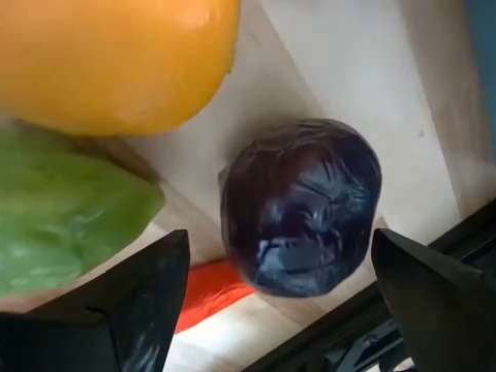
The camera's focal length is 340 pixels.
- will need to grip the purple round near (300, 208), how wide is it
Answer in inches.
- Roughly 2.2 inches.
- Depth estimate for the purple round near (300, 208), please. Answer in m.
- Roughly 0.106 metres.
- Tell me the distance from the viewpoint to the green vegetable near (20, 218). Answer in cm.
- Roughly 8.9 centimetres.
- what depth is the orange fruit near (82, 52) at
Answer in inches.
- Roughly 2.3 inches.
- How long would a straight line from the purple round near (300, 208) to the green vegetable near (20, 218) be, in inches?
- Roughly 3.1 inches.
